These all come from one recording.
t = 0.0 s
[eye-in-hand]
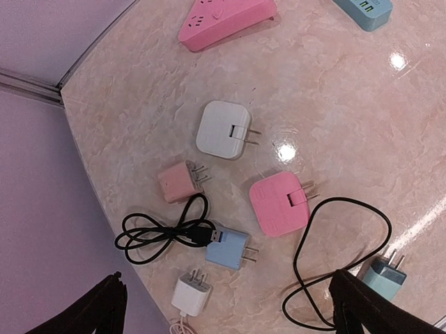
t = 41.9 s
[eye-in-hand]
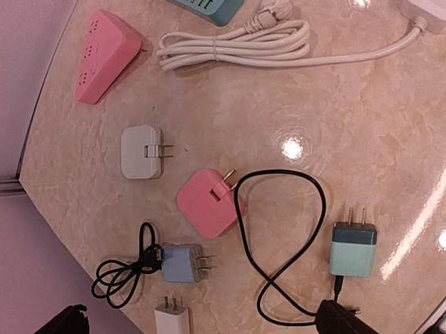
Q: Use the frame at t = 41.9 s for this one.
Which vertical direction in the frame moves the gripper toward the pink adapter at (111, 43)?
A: Up.
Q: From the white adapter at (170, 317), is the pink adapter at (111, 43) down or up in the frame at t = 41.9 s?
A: Up.
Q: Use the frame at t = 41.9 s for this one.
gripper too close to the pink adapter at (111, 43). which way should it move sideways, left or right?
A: Right.
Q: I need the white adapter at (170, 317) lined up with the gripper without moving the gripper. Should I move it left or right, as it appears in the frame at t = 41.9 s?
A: Right.
